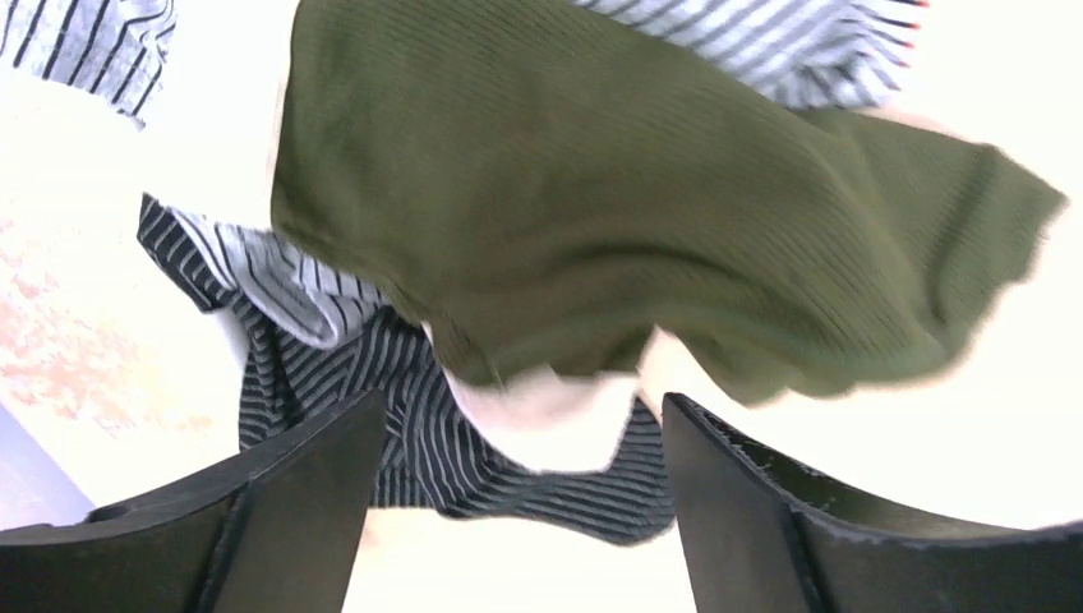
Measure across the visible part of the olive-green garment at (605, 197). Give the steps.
Physical size ≈ 21.3 cm
Endpoints: (277, 175), (1040, 228)
Apparent size = sqrt((1040 - 277)^2 + (228 - 175)^2) = 765 px
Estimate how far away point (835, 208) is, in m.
0.117
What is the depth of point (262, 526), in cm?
8.1
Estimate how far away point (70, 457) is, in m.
0.309
